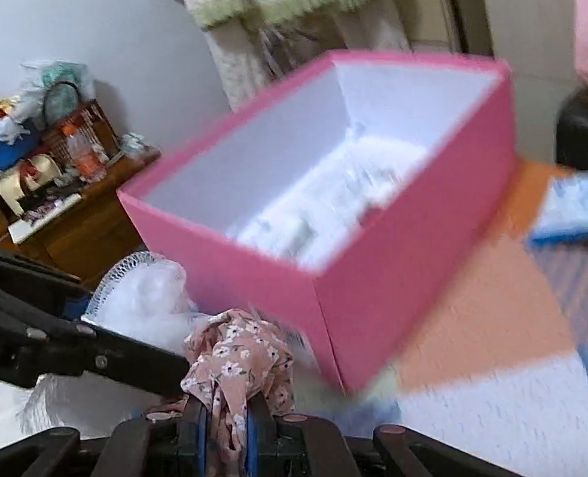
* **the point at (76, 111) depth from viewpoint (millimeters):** 1225
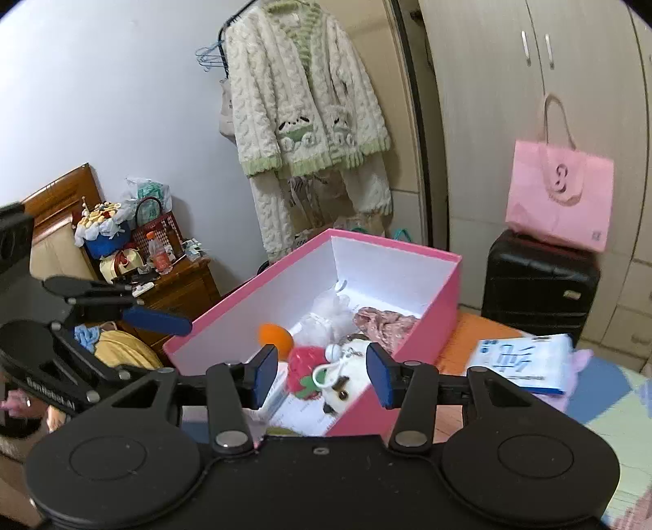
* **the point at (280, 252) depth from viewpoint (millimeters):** 1086
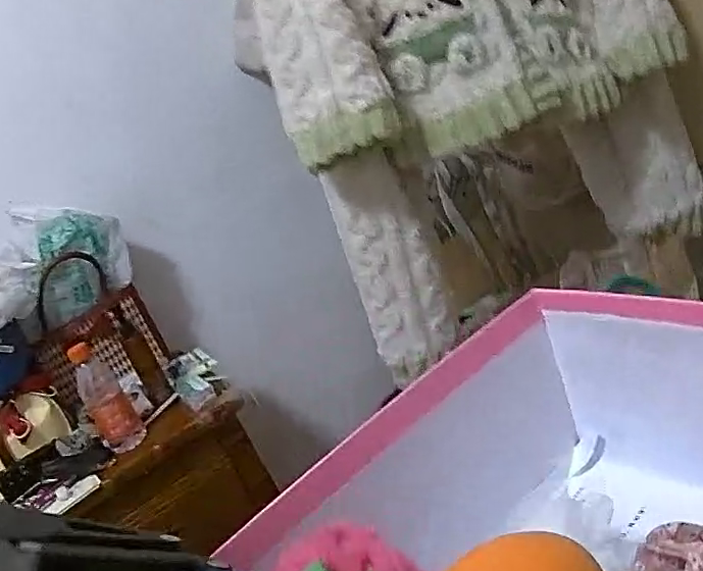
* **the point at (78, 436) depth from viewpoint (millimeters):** 1141
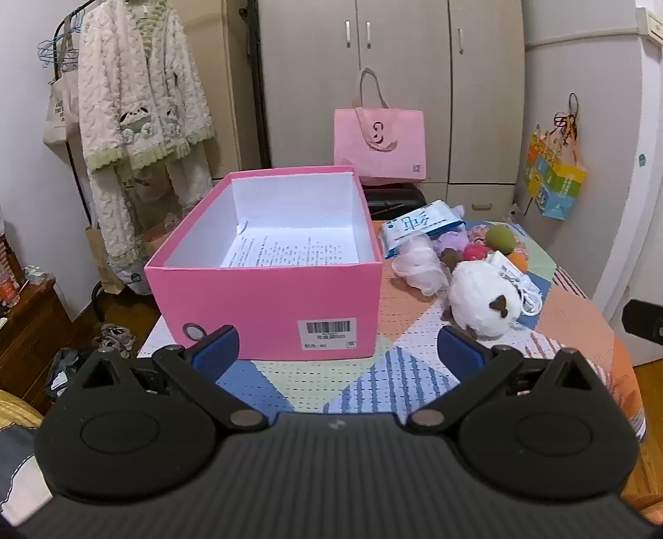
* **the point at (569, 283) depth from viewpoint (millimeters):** 364
